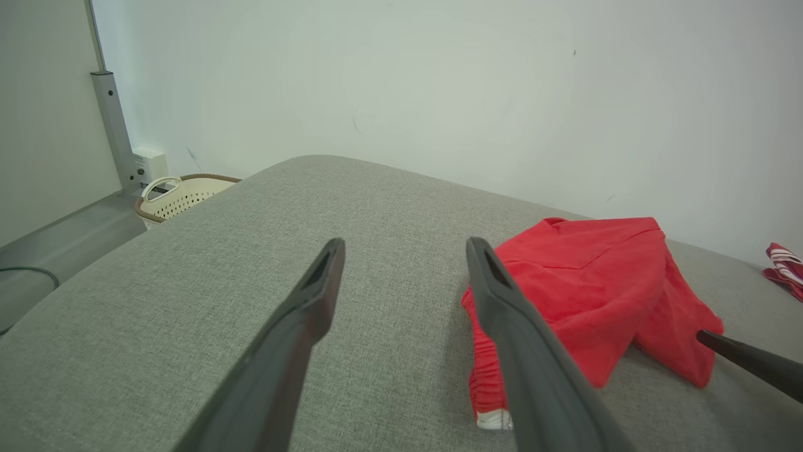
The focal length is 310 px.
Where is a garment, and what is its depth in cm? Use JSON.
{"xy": [592, 269], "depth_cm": 23.1}
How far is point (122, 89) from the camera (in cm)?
73.5
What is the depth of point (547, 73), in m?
0.536
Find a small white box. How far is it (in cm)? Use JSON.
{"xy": [148, 159], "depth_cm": 76.0}
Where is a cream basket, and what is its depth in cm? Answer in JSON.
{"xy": [196, 187], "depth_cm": 76.6}
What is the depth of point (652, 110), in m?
0.522
